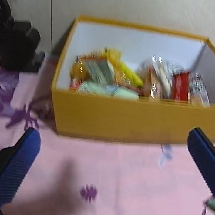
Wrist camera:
estimated 3D distance, the yellow box at (143, 119) to the surface at (62, 165) = 14.5 centimetres.
the surface at (121, 101) camera range = 23.2 centimetres.
closest between the surface at (45, 59) and the yellow box at (143, 119) = The yellow box at (143, 119).
depth separation the surface at (62, 165) to the surface at (87, 61) = 7.6 centimetres.
depth reading for the surface at (83, 129) = 28.9 centimetres.
